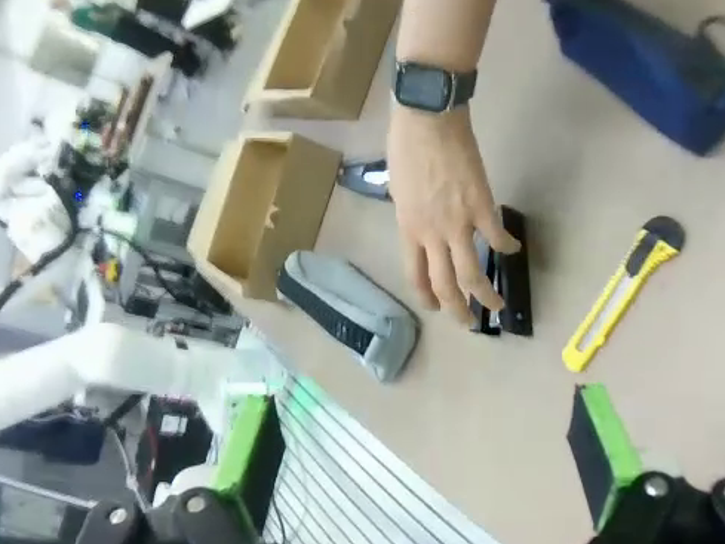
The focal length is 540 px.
From the camera's point of view, how much farther is the spot at pixel (x=178, y=386) than the yellow knife at (x=618, y=294)?
a) 86 cm
b) 133 cm
c) 56 cm
d) 205 cm
c
Let me know the depth of the spot at pixel (x=288, y=166).
a) 72 cm
b) 150 cm
c) 35 cm
a
What's the camera depth reading for the spot at pixel (x=544, y=326)?
a) 32 cm
b) 15 cm
c) 45 cm
d) 22 cm
c
Please verify whether the lens is less than 20 cm from the spot at pixel (x=678, y=197).
a) Yes
b) No
b
Depth to the spot at pixel (x=319, y=381), please.
a) 32 cm
b) 15 cm
c) 69 cm
c
Judge whether the spot at pixel (x=135, y=300) lies more than 400 cm away from the camera.
a) No
b) Yes
a
Distance of the spot at pixel (x=685, y=270) from the lens?
a) 70 cm
b) 269 cm
c) 36 cm
d) 138 cm
c
How much distance lies between the yellow knife at (x=618, y=294) and the spot at pixel (x=319, y=381), point to point?
a) 80 cm
b) 11 cm
c) 41 cm
d) 21 cm
c
